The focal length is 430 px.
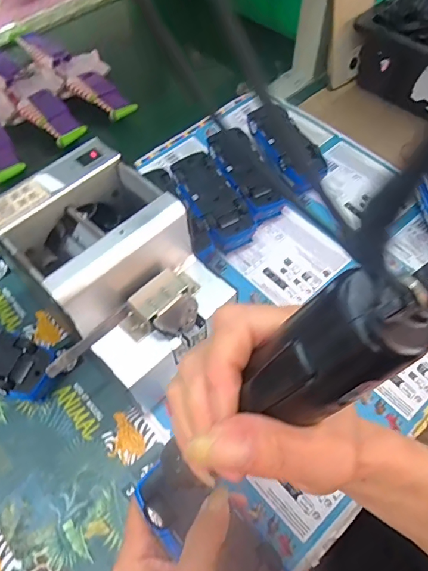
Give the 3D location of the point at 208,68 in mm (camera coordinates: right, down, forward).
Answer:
(-10, -450, 881)

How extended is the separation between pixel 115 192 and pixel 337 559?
1.715 ft

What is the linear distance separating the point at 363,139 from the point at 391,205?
0.148 m

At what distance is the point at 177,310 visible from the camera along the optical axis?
345mm

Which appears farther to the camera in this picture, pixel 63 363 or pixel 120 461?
pixel 120 461

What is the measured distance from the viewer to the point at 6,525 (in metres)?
0.350

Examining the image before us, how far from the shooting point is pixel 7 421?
394mm

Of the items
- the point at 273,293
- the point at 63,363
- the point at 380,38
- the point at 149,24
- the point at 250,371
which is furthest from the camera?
the point at 149,24

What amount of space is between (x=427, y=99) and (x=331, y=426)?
22.41 inches

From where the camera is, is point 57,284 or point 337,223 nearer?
point 57,284

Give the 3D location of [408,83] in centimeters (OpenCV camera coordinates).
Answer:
(26.7, -27.8, 58.5)

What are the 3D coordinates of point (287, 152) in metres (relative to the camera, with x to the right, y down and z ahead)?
(0.091, -0.166, 0.532)

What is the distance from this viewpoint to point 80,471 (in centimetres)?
37.0

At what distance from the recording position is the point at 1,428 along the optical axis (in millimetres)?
391

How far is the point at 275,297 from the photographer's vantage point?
451 mm

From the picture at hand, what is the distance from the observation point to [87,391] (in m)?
0.406

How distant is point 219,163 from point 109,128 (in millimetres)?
218

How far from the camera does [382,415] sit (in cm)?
38.8

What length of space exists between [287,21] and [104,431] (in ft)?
2.206

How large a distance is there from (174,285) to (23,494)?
220 mm

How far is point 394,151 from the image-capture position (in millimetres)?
585

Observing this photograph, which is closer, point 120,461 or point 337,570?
point 120,461

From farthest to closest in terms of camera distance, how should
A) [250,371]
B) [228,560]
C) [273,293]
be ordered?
[273,293] → [228,560] → [250,371]
